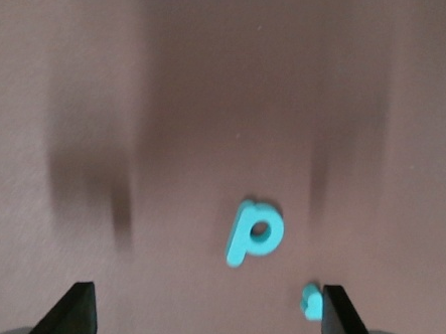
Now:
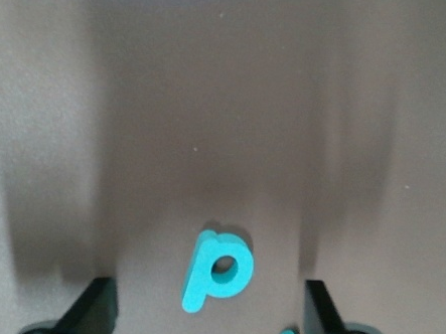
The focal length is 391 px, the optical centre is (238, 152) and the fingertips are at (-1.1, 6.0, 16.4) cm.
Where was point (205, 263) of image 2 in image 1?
[245, 226]
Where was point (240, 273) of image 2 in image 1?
[272, 235]
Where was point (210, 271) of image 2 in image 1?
[249, 233]
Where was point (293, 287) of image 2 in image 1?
[314, 248]
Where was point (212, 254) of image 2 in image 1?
[251, 219]
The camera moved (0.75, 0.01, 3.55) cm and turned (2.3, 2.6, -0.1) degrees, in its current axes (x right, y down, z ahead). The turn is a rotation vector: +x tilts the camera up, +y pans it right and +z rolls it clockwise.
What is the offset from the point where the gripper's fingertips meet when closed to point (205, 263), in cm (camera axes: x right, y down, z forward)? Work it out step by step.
In image 1: (245, 226)
Lens distortion: small
With the camera's turn undone = (245, 226) rotated by (-2.3, -2.6, 0.1) degrees = (227, 242)
Parallax in x = 227 − 205 = 22 px
Pixels from centre = 227 − 238 = -11 px
Depth = (focal length × move right − pixels from centre × move ahead) ÷ parallax = (391 × 0.75 − (-11) × 3.55) ÷ 22 = (293.25 − (-39.05)) ÷ 22 = 332.3 ÷ 22 = 15.1 cm
Right of the camera = (x − centre x) × depth ÷ focal length = (205 − 238) × 15.1 ÷ 391 = -1.3 cm
Down from the camera = (y − centre y) × depth ÷ focal length = (263 − 152) × 15.1 ÷ 391 = 4.3 cm
From the fingertips = (right, down, depth) − fingertips = (-1.3, 4.3, 15.1) − (-1.1, 6.0, 16.4) = (-0.2, -1.7, -1.3) cm
If I closed now, would that point be between the fingertips? maybe
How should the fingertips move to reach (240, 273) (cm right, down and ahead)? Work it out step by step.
In image 1: (272, 235)
Lens distortion: small
With the camera's turn undone = (272, 235) rotated by (-2.3, -2.6, 0.1) degrees = (254, 251)
Parallax in y = 251 − 273 = -22 px
Pixels from centre = 251 − 152 = 99 px
Depth = (focal length × move down − pixels from centre × move ahead) ÷ parallax = (391 × 0.01 − 99 × 3.55) ÷ (-22) = (3.91 − 351.45) ÷ (-22) = -347.54 ÷ (-22) = 15.8 cm
Right of the camera = (x − centre x) × depth ÷ focal length = (240 − 238) × 15.8 ÷ 391 = 0.1 cm
Down from the camera = (y − centre y) × depth ÷ focal length = (273 − 152) × 15.8 ÷ 391 = 4.9 cm
From the fingertips = (right, down, depth) − fingertips = (0.1, 4.9, 15.8) − (-1.1, 6.0, 16.4) = (1.2, -1.1, -0.6) cm
If I closed now, would that point be between the fingertips? maybe
